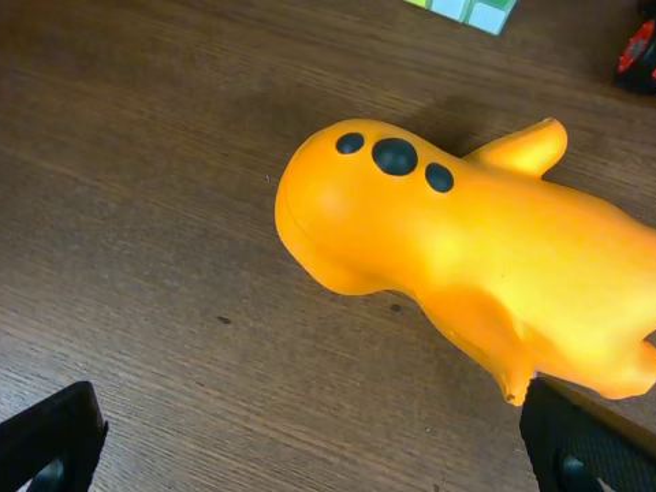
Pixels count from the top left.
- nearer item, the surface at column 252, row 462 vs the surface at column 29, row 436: The surface at column 29, row 436.
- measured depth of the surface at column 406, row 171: 5 inches.
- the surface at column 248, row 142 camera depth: 8 inches.
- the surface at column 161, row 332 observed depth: 8 inches.
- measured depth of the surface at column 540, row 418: 4 inches.
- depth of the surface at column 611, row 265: 5 inches.
